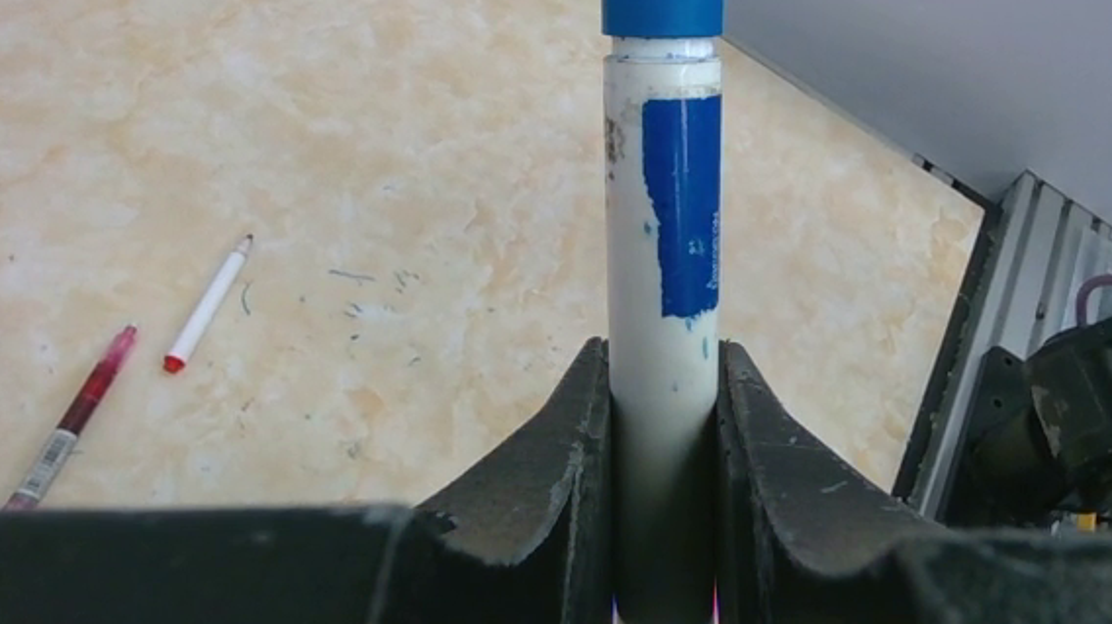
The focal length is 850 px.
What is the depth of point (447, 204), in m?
0.519
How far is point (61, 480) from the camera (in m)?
0.366
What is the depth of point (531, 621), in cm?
6.6
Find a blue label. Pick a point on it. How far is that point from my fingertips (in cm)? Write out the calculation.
Where the fingertips would meet: pixel (667, 364), depth ≈ 14.9 cm
Blue label: pixel (680, 122), depth ≈ 10.0 cm
Ahead = object depth − fingertip depth = 10.0 − 14.9 = -4.9 cm
Right of the fingertips ≈ 0.2 cm
Down from the fingertips ≈ -3.5 cm
Straight-line distance = √(ahead² + right² + down²) = √((-4.9)² + 0.2² + (-3.5)²) = 6.0 cm
